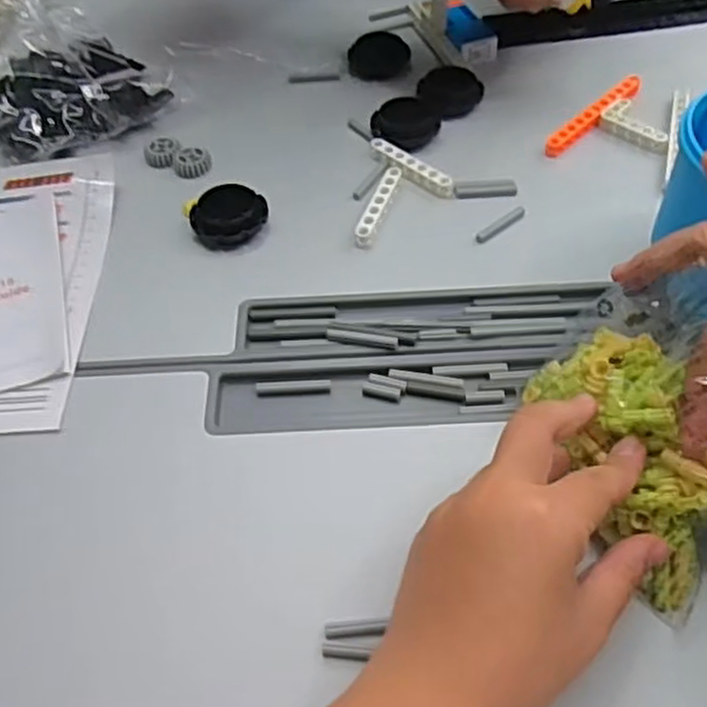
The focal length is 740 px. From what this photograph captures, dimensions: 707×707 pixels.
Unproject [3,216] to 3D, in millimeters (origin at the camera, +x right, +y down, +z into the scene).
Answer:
(-223, -87, 471)

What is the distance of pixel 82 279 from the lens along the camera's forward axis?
17.25 inches

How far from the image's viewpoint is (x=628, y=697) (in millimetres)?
292

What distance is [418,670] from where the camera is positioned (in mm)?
247

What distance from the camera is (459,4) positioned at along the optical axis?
58.5 centimetres

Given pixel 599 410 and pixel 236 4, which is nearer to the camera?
pixel 599 410

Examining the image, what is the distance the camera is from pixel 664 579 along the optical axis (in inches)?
12.12

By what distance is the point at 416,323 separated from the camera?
413 millimetres

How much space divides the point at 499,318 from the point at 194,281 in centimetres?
17.8

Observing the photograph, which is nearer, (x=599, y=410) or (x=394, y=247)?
(x=599, y=410)

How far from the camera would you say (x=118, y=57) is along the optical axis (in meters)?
0.550

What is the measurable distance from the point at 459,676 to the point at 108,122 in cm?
42.2

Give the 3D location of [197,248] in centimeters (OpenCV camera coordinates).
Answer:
(-9.6, -6.4, 45.4)

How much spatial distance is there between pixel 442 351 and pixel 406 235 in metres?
0.097

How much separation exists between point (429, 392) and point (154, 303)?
167 millimetres

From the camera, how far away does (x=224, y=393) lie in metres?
0.387

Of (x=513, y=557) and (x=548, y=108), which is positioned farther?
(x=548, y=108)

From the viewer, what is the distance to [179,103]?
532mm

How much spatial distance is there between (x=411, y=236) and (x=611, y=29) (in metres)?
0.296

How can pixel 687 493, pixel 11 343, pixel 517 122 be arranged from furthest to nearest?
pixel 517 122 → pixel 11 343 → pixel 687 493

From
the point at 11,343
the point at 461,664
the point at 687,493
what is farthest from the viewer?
the point at 11,343

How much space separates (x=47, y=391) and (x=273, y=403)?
0.118 m

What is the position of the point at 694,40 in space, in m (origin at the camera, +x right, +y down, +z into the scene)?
(0.267, -0.245, 0.580)
